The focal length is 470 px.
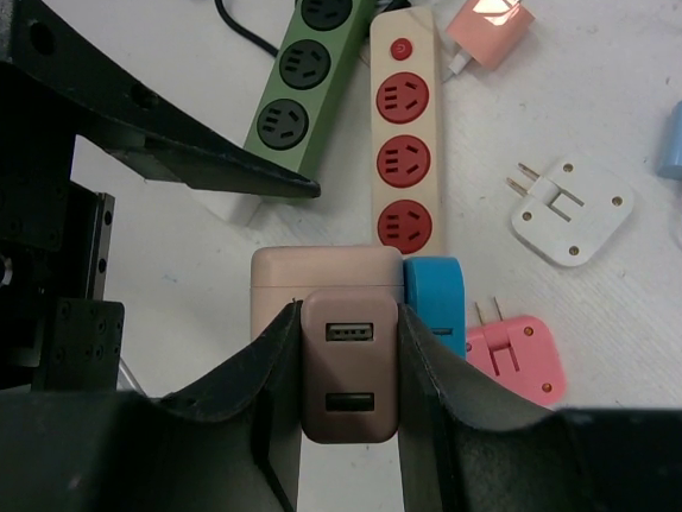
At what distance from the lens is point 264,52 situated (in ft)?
1.296

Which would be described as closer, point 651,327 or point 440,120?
point 651,327

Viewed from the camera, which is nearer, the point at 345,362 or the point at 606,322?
the point at 345,362

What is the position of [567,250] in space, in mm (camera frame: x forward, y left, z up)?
(287, -142, 4)

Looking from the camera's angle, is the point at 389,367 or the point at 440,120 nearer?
the point at 389,367

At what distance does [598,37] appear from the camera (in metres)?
0.309

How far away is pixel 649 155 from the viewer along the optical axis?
0.291m

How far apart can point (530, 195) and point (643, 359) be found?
0.404 feet

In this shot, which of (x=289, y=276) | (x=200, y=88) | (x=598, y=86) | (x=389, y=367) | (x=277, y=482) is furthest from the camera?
(x=200, y=88)

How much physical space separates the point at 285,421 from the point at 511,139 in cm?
28.4

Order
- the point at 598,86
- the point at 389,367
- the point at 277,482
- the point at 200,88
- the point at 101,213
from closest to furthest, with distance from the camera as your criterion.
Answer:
the point at 277,482 < the point at 389,367 < the point at 101,213 < the point at 598,86 < the point at 200,88

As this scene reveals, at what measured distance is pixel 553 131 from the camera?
12.29 inches

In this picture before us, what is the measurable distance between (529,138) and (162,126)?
252 millimetres

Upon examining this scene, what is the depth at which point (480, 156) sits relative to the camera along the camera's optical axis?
0.326m

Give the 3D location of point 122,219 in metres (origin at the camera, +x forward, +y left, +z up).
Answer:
(0.428, 0.198, 0.033)

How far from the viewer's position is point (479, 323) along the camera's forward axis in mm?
314

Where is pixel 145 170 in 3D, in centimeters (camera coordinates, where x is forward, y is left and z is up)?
(18.3, 7.6, 3.3)

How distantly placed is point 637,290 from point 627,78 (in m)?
0.139

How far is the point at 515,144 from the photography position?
32.0 centimetres

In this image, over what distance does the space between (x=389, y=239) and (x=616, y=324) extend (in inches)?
6.04

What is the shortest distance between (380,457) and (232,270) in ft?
0.604

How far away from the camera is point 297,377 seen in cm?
10.7

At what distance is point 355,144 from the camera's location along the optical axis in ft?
1.177
